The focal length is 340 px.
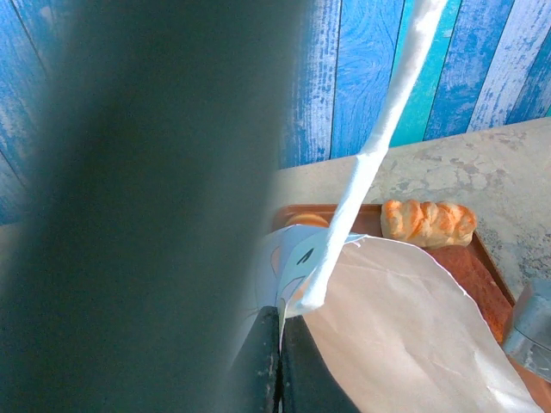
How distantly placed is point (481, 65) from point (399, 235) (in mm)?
374

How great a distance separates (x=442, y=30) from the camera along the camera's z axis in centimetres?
50.6

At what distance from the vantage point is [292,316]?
83 millimetres

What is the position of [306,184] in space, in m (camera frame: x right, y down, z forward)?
(0.047, -0.035, 0.535)

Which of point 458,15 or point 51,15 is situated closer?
point 51,15

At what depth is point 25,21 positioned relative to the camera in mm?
365

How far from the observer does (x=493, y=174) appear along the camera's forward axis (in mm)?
541

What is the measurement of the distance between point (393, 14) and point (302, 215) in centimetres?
31.7

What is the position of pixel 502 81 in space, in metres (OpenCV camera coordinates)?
(0.405, -0.226, 0.597)

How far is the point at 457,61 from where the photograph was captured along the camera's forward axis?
54.9 centimetres

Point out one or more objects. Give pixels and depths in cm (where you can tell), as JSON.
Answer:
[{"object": "cord handle", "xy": [379, 129]}, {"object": "brown tray", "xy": [492, 266], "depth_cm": 39.4}]

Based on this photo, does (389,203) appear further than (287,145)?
No

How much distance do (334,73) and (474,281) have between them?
0.342 metres

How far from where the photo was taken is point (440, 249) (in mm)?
402

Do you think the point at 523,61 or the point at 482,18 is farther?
the point at 523,61

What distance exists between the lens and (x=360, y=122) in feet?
1.878

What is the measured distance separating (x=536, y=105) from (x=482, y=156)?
0.211 metres

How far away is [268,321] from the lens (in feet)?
0.265
